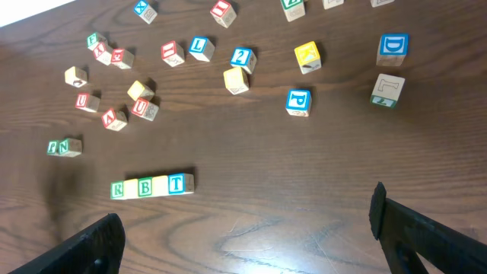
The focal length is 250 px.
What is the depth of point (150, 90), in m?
0.468
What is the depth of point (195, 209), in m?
0.395
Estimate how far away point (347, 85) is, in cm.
35.4
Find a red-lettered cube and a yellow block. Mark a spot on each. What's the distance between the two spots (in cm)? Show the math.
Red-lettered cube: pixel (171, 49), depth ≈ 44.5 cm
Yellow block: pixel (307, 50), depth ≈ 35.4 cm
Offset across the image ≈ 22.3 cm
Depth offset = 44.5 - 35.4 = 9.1 cm
Straight-line distance = sqrt(offset across the image^2 + depth offset^2) = sqrt(22.3^2 + 9.1^2) = 24.1 cm
